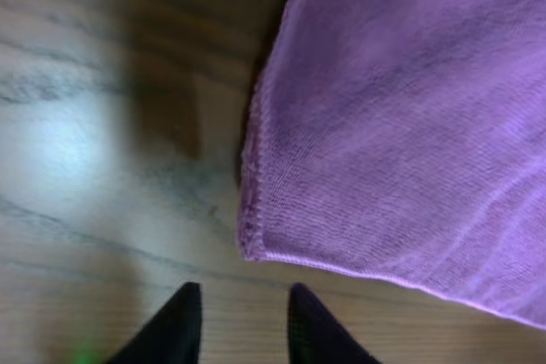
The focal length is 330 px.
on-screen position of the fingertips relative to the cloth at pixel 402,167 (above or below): below
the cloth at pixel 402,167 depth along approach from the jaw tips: 0.06 m
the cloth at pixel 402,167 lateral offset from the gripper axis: right by 0.07 m
